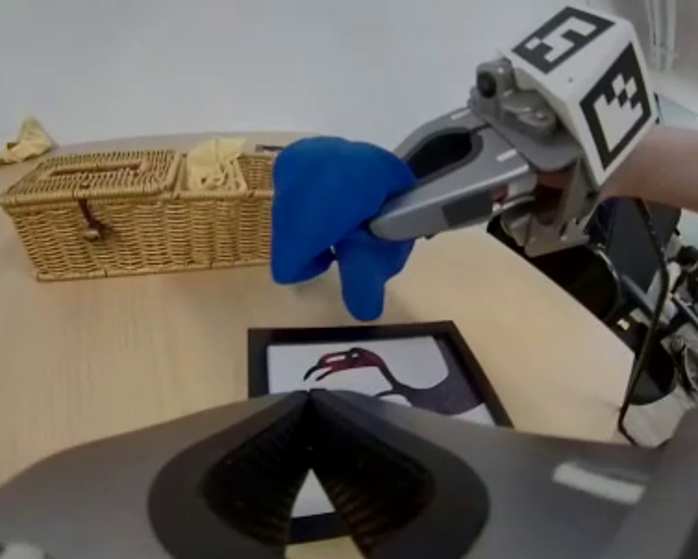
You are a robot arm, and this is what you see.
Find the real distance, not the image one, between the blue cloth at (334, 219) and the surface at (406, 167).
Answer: 5.9 centimeters
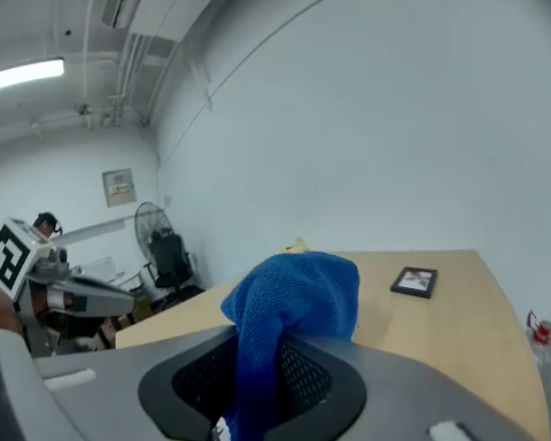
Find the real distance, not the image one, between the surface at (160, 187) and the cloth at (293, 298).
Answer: 309.3 centimeters
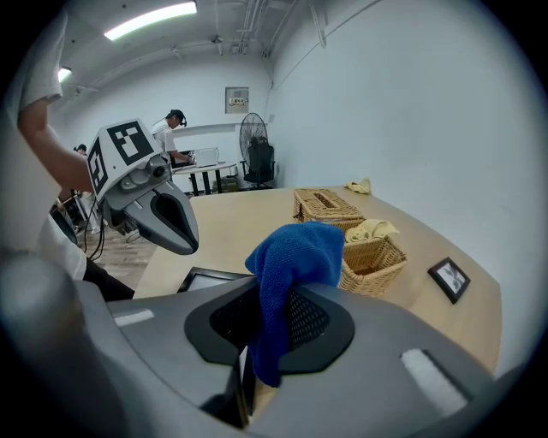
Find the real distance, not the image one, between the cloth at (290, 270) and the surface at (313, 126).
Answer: 141.4 centimeters
